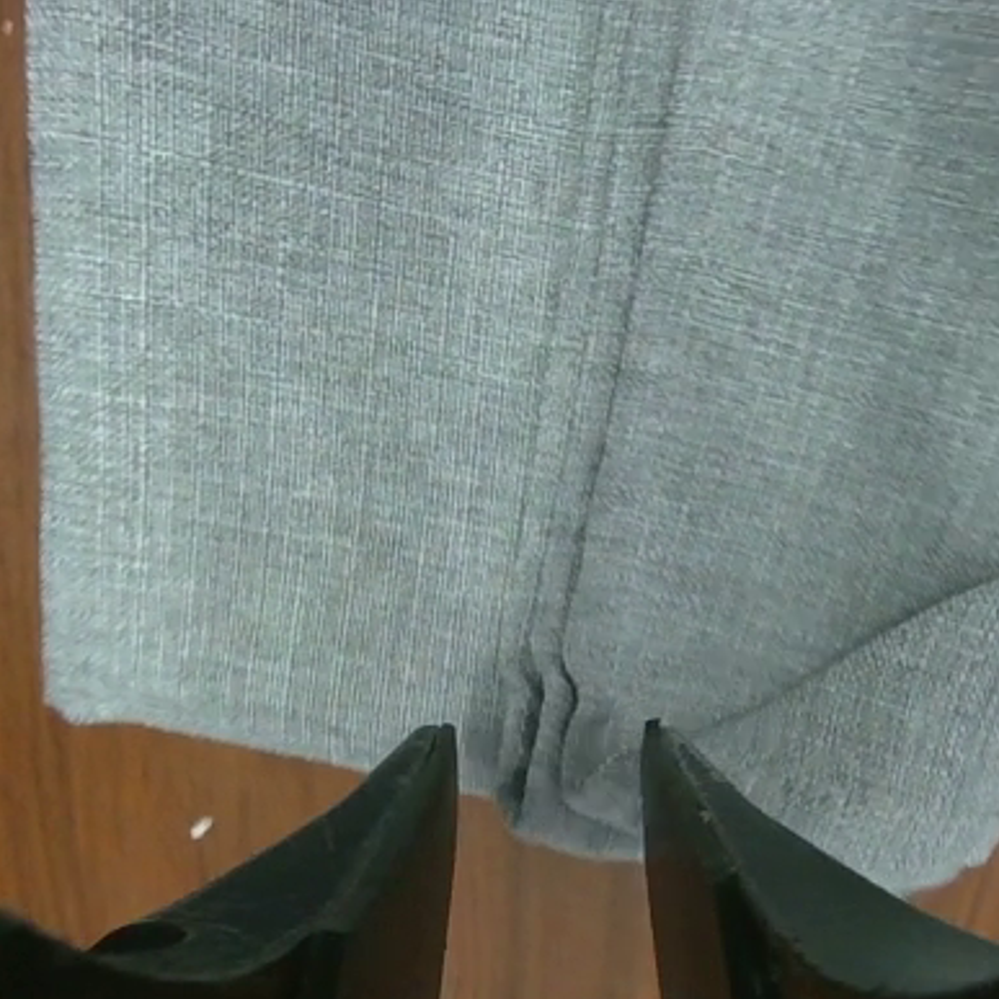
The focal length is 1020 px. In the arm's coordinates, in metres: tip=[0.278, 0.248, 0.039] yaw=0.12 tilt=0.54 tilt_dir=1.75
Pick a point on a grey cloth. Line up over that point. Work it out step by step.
Grey cloth: at (548, 370)
Spot straight below the gripper: (552, 680)
Error right in the image ≈ 0.000 m
Error up in the image ≈ 0.051 m
Image right, in the arm's axes = (cos(yaw), sin(yaw)) = (cos(0.12), sin(0.12)) = (0.993, 0.120)
Image up, in the arm's axes = (-sin(yaw), cos(yaw)) = (-0.120, 0.993)
Move = error right × image right + error up × image up = 0.000 × (0.993, 0.120) + 0.051 × (-0.120, 0.993) = (-0.006, 0.051) m
New position = tip + move = (0.278, 0.248) + (-0.006, 0.051) = (0.272, 0.299) m
Length of the move = √((-0.006)² + 0.051²) = 0.051 m
Lined up already (within 0.02 m)? 0.051 ≥ 0.02, so no
